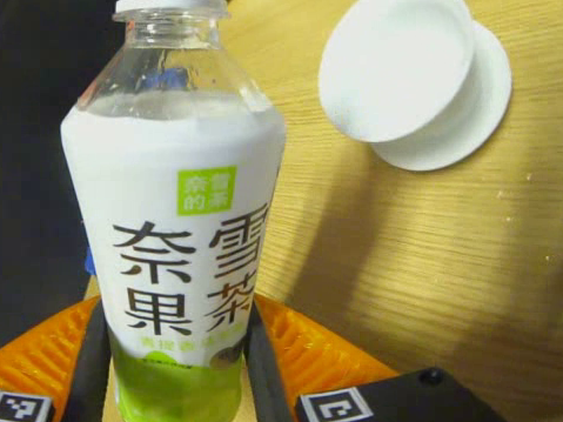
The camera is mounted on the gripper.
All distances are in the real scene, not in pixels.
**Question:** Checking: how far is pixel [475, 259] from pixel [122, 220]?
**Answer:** Straight line: 147 millimeters.

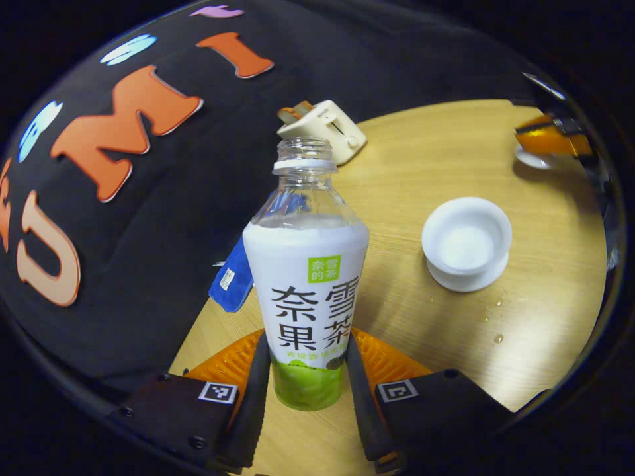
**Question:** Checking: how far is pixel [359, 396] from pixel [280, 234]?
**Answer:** Straight line: 86 millimeters.

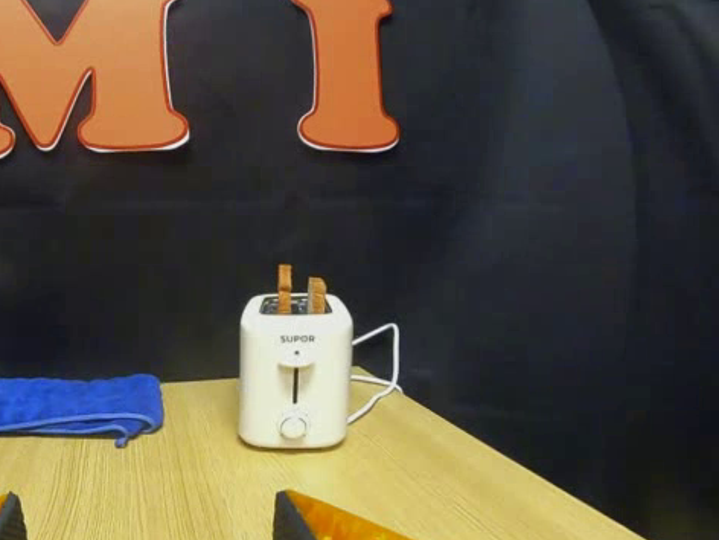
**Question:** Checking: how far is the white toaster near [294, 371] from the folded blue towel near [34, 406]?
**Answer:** Straight line: 342 millimeters.

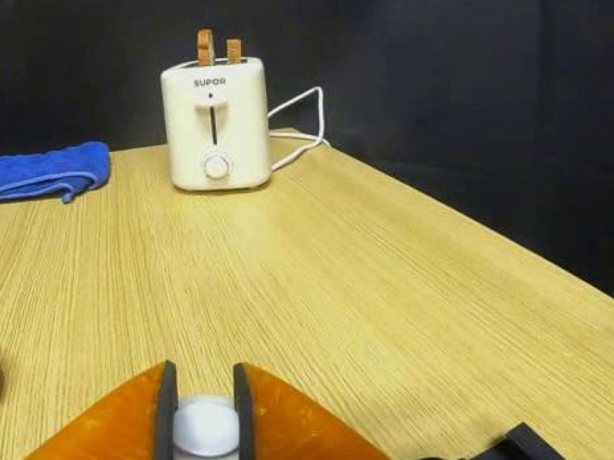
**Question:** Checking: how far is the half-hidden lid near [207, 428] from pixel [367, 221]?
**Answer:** Straight line: 359 millimeters.

